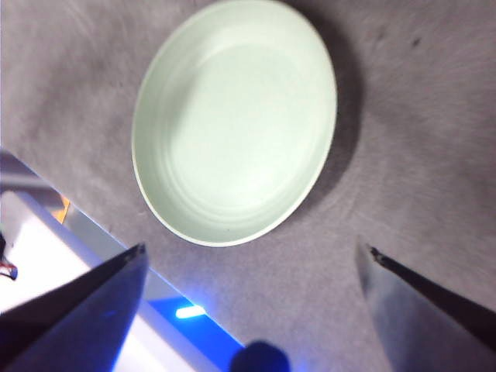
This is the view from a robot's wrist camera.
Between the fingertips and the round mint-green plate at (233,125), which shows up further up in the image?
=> the round mint-green plate at (233,125)
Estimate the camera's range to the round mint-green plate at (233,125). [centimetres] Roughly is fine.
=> 29 centimeters
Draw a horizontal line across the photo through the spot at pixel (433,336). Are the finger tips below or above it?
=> above
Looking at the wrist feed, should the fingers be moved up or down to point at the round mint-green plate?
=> up
